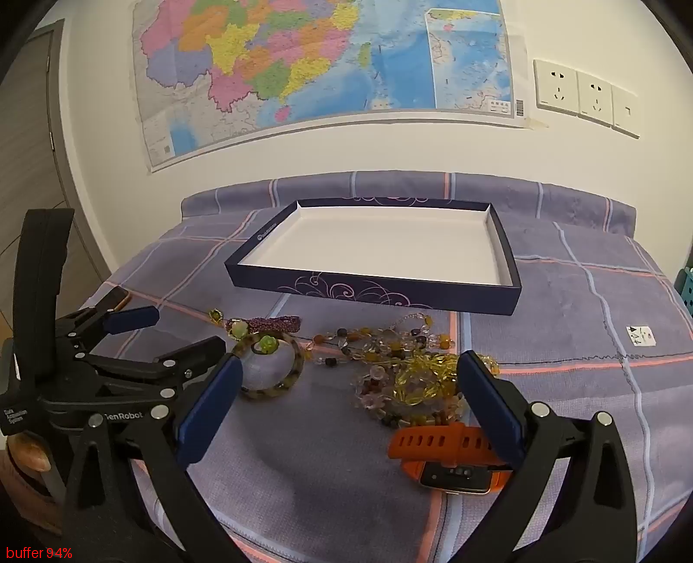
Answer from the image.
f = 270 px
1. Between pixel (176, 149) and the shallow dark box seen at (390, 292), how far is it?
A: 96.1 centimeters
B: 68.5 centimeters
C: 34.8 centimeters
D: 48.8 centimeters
B
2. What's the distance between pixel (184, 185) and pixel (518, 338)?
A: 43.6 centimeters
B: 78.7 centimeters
B
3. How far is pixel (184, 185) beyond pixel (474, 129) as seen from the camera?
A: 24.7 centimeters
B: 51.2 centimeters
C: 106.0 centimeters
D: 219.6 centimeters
A
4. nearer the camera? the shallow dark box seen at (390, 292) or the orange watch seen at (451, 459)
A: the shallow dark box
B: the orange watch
B
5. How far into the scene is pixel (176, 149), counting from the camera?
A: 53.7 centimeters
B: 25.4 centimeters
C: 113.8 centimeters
A
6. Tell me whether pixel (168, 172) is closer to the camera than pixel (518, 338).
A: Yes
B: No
B
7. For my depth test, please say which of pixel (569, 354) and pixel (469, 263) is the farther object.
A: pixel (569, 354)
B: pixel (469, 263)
B
